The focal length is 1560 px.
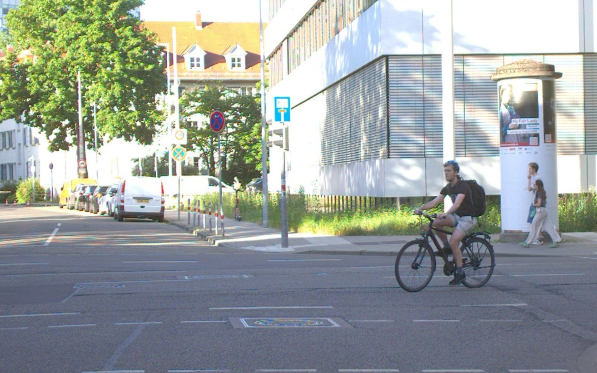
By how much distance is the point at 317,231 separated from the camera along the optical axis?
43300 millimetres

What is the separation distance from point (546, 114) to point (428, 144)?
11.2 m

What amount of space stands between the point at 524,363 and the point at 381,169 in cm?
3716

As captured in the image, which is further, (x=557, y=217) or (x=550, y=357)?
(x=557, y=217)

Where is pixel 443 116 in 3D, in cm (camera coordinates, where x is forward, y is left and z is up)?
(4712, -440, 210)

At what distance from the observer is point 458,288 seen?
2160cm

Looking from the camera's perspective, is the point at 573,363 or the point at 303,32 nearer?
the point at 573,363

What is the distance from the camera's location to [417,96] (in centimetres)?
4704

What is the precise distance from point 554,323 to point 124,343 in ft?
15.9

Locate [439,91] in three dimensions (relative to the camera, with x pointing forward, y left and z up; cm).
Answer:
(4708, -427, 286)

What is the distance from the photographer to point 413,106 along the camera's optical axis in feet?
154

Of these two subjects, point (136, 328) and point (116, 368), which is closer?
point (116, 368)

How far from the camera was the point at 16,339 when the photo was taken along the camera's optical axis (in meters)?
15.6

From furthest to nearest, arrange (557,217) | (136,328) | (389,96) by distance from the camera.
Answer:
(389,96) > (557,217) > (136,328)

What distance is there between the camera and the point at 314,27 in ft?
244

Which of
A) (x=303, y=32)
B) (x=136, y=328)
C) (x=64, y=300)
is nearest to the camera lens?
(x=136, y=328)

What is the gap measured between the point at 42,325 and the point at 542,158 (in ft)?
68.4

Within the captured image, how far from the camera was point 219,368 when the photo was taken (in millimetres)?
12939

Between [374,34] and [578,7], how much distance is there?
24.0 feet

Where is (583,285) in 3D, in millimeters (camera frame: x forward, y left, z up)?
(21986, -4039, -1398)

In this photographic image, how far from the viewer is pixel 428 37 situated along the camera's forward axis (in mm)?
46960

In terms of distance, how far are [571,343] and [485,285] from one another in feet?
24.0

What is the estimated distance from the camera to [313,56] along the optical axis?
252 feet
